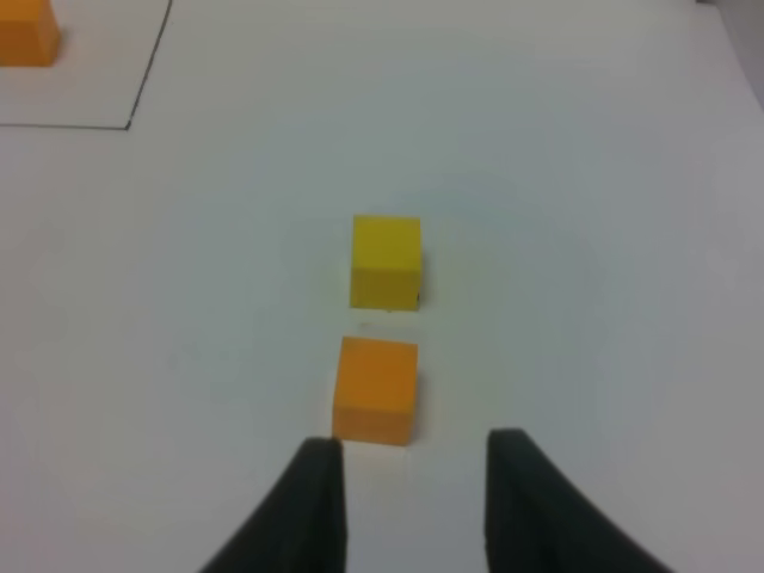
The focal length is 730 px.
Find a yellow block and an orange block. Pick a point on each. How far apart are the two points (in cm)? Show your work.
Yellow block: at (384, 262), depth ≈ 41.5 cm
Orange block: at (376, 389), depth ≈ 36.4 cm
Gap across the image ≈ 6.6 cm
Depth gap = 41.5 - 36.4 = 5.1 cm
Distance = √(gap across the image² + depth gap²) = √(6.6² + 5.1²) = 8.3 cm
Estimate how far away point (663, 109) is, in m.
0.58
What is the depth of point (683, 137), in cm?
56.3
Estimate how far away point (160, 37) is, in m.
0.60
